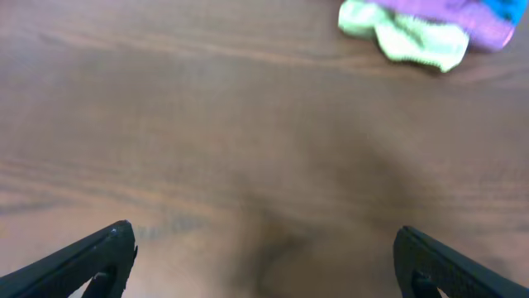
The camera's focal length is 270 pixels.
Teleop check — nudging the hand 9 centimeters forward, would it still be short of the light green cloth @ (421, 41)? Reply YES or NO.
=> YES.
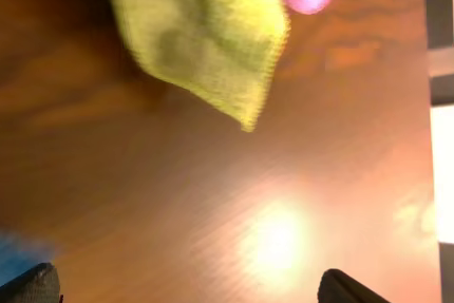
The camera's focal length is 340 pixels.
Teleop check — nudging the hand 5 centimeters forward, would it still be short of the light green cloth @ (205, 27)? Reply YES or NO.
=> YES.
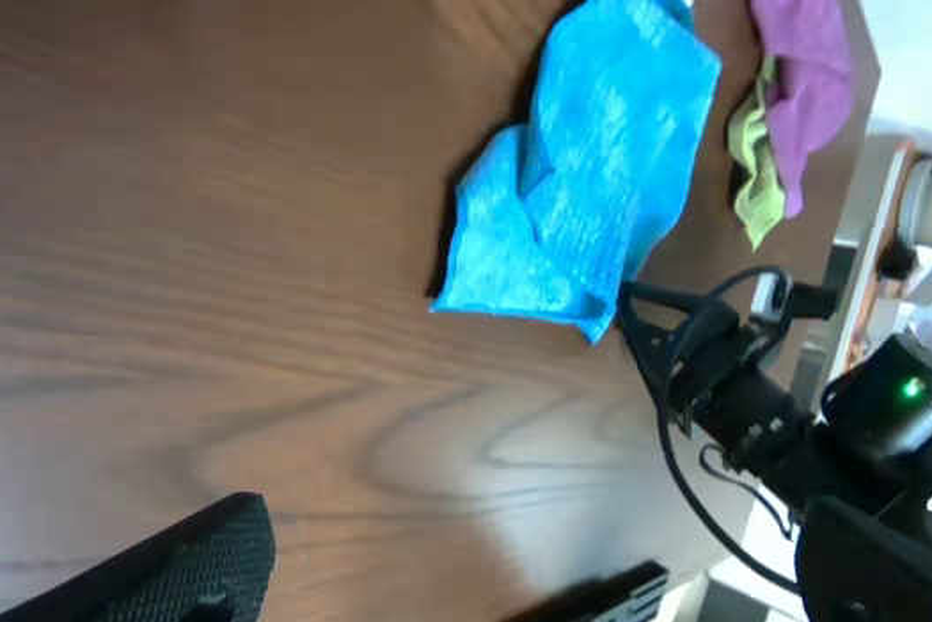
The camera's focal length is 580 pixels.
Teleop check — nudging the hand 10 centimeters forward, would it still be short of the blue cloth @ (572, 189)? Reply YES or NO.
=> YES.
